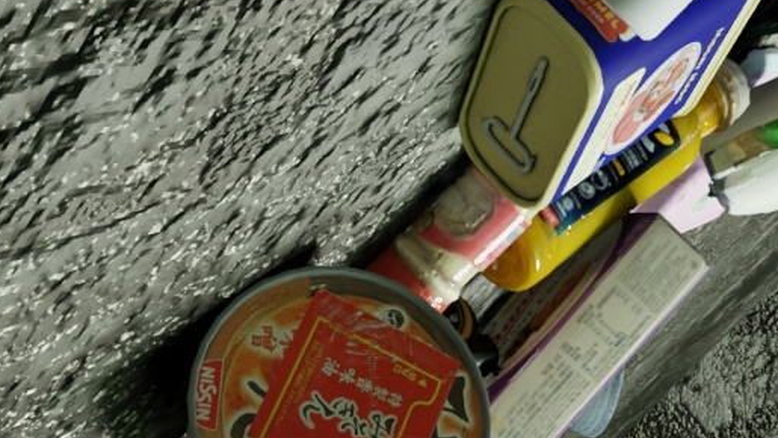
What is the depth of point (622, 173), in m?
0.682
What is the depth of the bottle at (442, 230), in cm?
62.6
